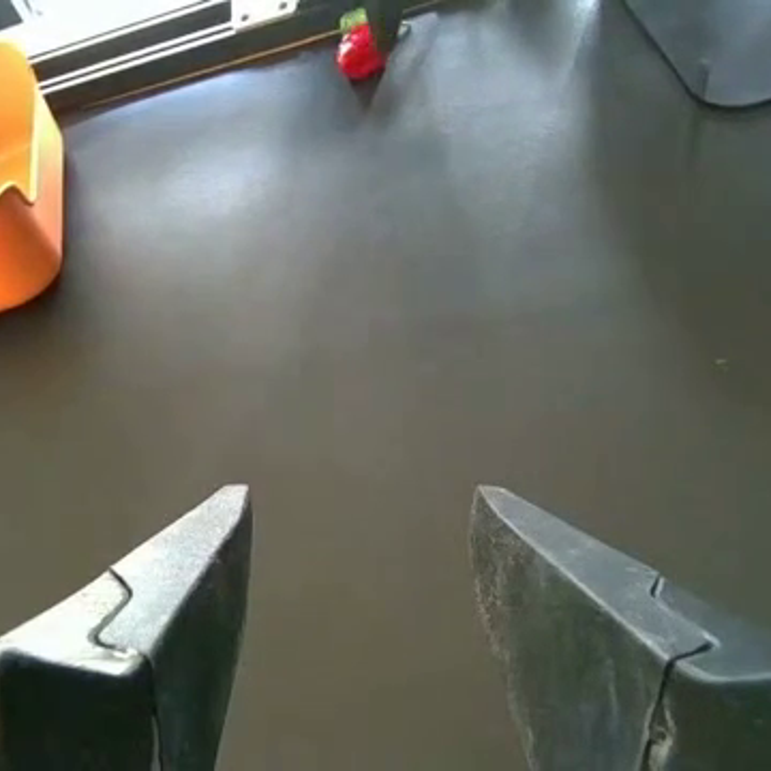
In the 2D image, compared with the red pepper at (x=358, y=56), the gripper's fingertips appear lower.
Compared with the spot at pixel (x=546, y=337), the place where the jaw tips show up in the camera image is lower.
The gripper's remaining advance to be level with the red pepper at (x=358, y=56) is 42cm.
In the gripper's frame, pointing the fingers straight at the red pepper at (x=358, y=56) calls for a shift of 2cm to the right and 11cm up.
